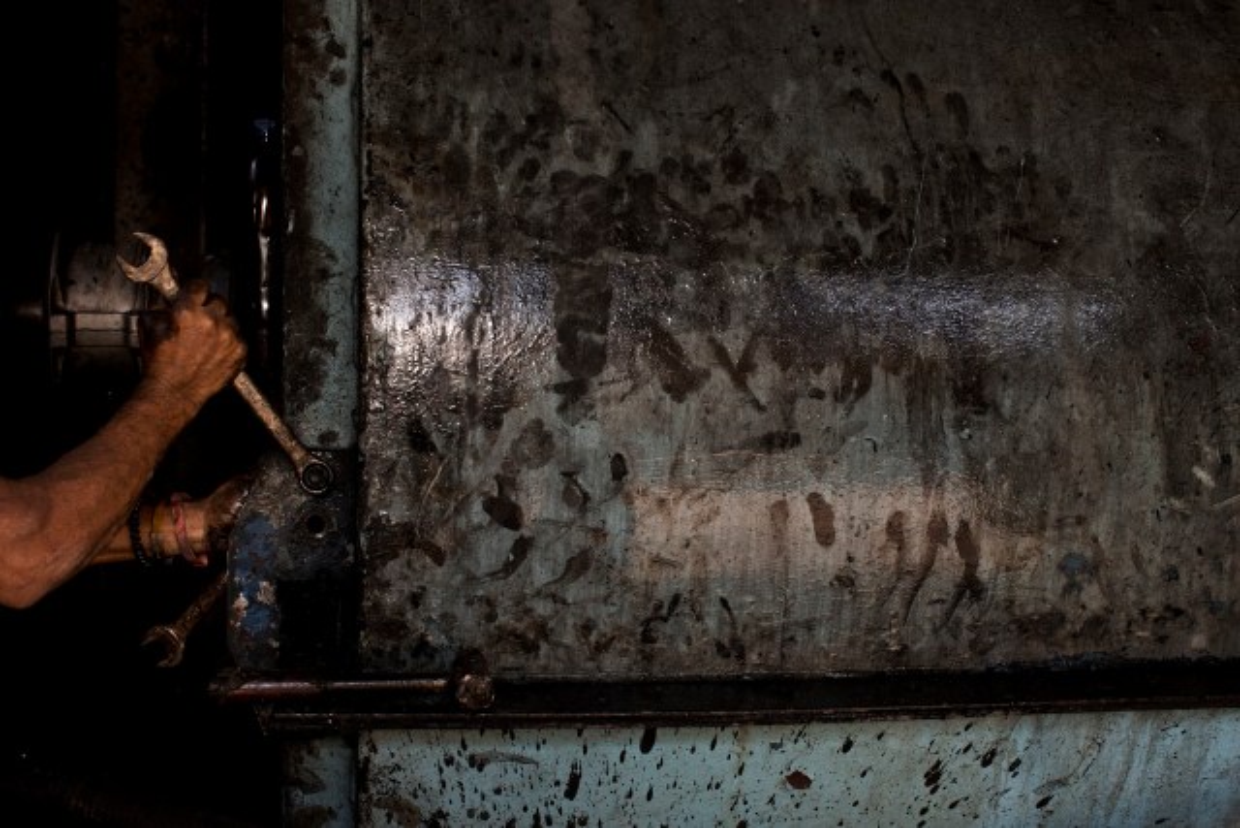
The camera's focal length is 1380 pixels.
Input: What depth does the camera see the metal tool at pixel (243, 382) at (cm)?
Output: 134.8 cm
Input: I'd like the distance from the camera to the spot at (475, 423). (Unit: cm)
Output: 132.6 cm
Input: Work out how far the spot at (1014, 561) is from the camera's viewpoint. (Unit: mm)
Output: 1395 mm
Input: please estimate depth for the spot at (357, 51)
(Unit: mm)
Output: 1348 mm
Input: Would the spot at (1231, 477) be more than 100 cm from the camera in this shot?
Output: yes
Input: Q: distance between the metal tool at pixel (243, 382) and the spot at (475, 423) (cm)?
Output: 23.3 cm
